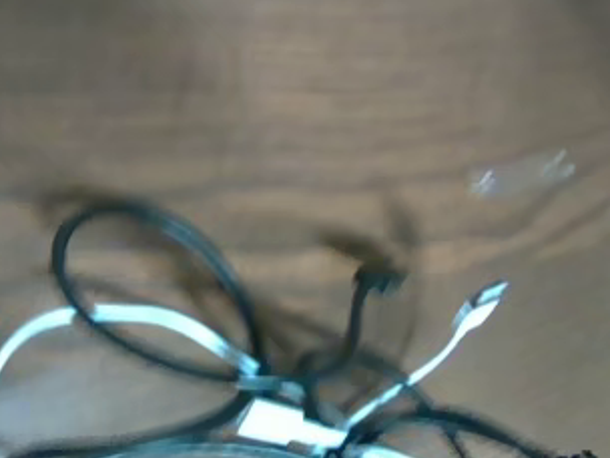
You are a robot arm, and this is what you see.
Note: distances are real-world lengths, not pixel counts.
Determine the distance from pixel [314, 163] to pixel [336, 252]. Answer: 3.9 cm.
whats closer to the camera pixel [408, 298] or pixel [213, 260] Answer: Pixel [213, 260].
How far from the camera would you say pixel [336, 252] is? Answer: 28.5 cm.
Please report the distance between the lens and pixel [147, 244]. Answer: 23.6 cm.
